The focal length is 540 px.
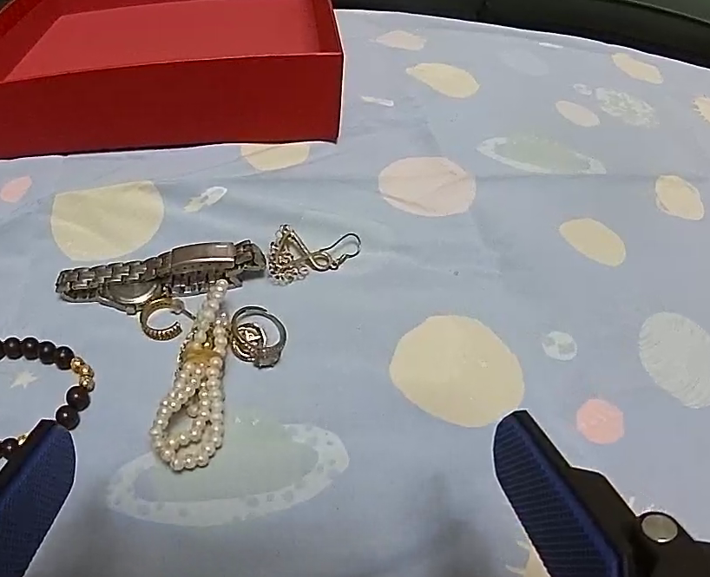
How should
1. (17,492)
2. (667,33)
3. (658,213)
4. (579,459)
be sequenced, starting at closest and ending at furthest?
(17,492) < (579,459) < (658,213) < (667,33)

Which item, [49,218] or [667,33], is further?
[667,33]

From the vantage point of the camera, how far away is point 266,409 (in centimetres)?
17.0

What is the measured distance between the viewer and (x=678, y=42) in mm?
864

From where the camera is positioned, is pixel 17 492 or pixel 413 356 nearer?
pixel 17 492

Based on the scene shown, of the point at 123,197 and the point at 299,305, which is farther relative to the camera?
the point at 123,197

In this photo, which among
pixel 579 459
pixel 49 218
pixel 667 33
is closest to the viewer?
pixel 579 459

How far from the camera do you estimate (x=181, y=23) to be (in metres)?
0.373

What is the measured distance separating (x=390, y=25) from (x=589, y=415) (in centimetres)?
32.7

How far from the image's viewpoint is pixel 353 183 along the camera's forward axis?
0.249m

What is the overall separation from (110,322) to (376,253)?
0.360ft

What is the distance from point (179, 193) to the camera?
0.755 ft

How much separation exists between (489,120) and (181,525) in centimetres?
26.4

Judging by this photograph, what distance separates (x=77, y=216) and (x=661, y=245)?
28.3 centimetres

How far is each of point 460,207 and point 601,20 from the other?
86.8 centimetres

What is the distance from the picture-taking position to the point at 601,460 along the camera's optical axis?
0.540ft

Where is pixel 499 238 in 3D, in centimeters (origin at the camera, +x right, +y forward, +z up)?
(6.5, 23.3, 2.2)

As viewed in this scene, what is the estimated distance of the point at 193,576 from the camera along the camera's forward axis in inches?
5.18

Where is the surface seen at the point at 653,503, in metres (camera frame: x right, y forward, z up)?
(0.105, 0.153, -0.074)

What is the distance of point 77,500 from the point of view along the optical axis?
0.141 meters

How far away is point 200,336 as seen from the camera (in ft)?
0.569

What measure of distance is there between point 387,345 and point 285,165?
11.3 cm

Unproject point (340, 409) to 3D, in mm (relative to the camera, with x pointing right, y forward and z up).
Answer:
(-4, 173, -40)
